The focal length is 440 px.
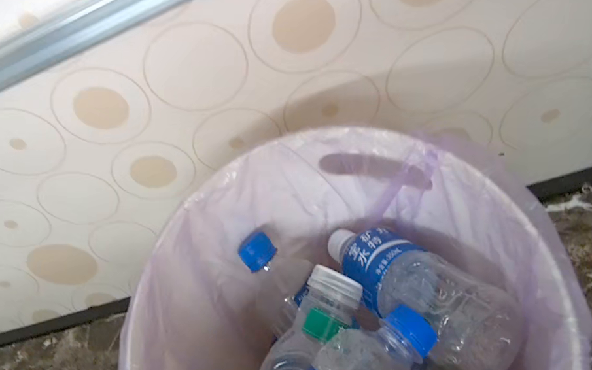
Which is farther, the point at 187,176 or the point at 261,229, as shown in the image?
the point at 187,176

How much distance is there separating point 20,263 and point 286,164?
1.601 ft

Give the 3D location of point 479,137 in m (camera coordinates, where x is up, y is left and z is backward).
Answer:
(0.055, -0.206, -0.561)

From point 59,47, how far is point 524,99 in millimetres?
481

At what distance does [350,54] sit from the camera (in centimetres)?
44.0

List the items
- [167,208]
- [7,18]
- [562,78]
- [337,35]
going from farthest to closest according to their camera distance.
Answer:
[167,208] > [562,78] > [337,35] > [7,18]

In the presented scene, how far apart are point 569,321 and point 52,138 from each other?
1.509 feet

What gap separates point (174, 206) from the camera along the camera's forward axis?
57.7 centimetres

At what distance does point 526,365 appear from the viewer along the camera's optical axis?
1.062 feet

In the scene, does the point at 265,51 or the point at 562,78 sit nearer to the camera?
the point at 265,51

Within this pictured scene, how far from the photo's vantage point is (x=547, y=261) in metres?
0.259

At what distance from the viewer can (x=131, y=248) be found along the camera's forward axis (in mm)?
628

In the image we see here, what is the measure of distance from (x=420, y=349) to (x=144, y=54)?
0.316m

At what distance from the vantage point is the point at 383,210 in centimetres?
40.3

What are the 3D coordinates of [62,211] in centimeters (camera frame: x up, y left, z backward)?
(-3.4, 31.2, -54.4)

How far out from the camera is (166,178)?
1.743ft

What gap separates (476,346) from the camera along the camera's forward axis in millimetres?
332

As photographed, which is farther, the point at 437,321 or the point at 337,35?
the point at 337,35

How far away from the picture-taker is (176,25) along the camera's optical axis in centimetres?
37.9

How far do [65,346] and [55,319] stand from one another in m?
0.078

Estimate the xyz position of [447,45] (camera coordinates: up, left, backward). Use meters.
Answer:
(0.129, -0.142, -0.453)

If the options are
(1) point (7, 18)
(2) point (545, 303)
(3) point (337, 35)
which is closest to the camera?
(2) point (545, 303)

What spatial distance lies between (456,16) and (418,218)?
0.182 metres
